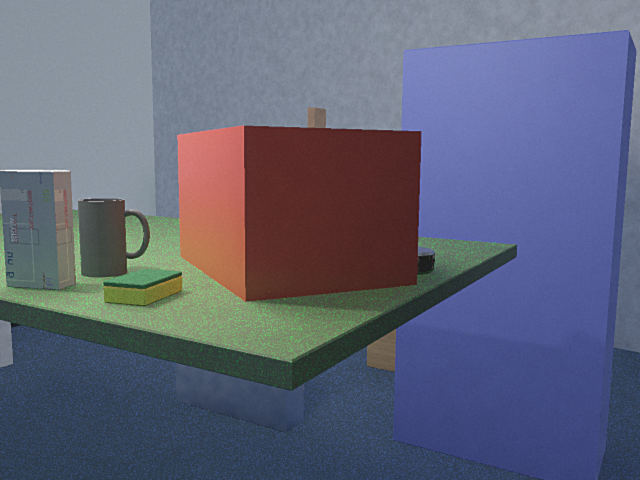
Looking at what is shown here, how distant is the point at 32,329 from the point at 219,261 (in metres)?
3.162

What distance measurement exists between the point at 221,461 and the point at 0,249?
1.177 metres

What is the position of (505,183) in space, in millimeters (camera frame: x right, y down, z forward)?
(585, -178, 1887)

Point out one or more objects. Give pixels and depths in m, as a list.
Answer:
- mug (106, 236): 0.899 m

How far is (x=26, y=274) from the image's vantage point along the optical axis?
0.824 m

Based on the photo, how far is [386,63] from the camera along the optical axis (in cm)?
408.6

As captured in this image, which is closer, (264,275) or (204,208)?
(264,275)

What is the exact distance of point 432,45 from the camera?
3850mm

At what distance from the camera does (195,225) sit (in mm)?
981

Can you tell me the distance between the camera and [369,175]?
0.812 m

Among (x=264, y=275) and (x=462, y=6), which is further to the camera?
(x=462, y=6)

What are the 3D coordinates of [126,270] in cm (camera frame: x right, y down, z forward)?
(-30.3, 4.8, 93.8)

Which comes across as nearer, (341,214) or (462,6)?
(341,214)

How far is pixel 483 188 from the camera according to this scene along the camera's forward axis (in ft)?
6.313

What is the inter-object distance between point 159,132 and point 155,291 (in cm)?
537.5

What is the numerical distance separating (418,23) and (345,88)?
703 mm

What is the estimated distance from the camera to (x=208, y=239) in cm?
91.0

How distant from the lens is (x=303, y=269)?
0.788m
